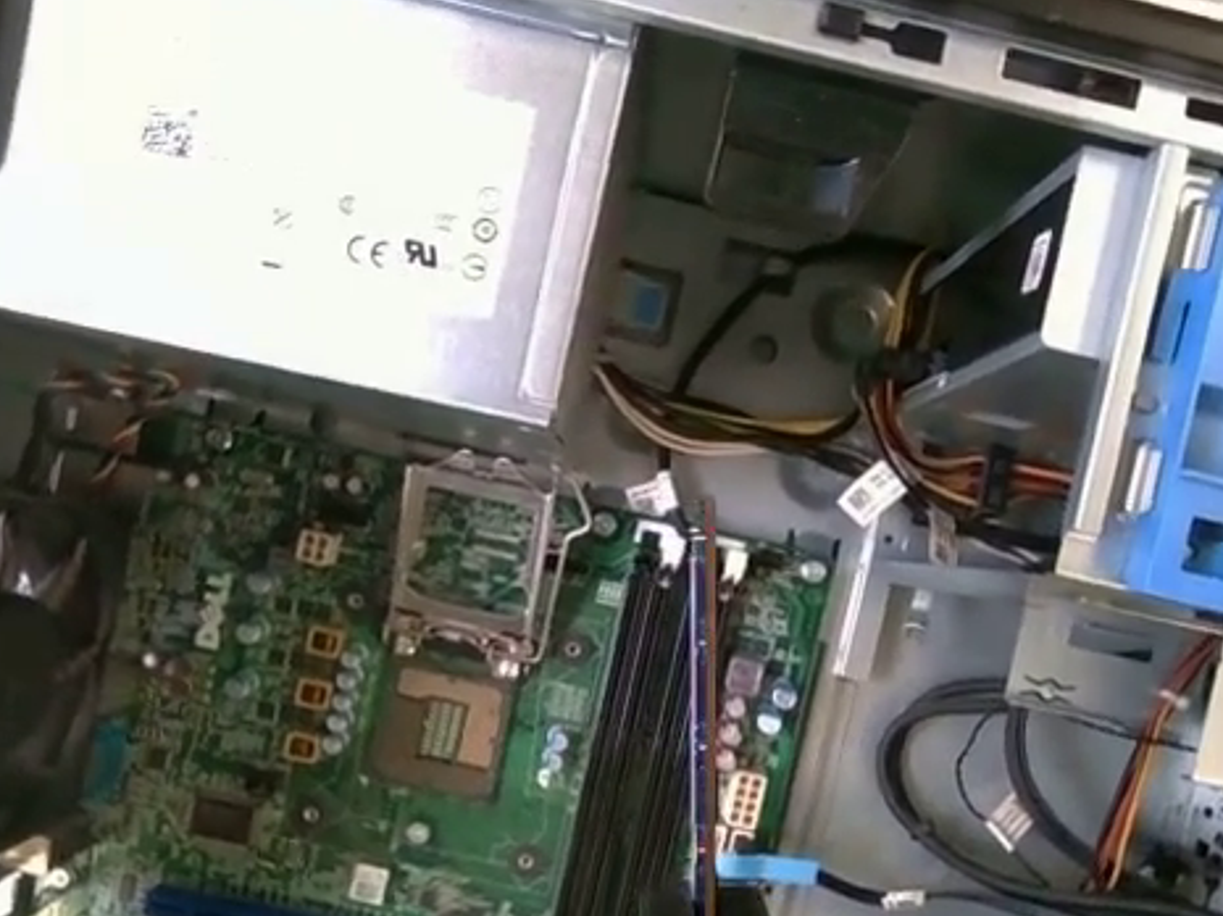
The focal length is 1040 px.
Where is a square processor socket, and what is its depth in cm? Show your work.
Location: (440, 722)
Endpoints: (377, 716), (503, 744)
Apparent span = √((503 − 377)² + (744 − 716)²) = 129 px
Real span ≈ 4.4 cm
Depth = focal length × real span / apparent span = 1040 × 4.4 / 129 = 35.5 cm
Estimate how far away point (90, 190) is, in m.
0.204
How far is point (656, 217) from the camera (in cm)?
35.7
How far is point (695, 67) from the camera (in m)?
0.218
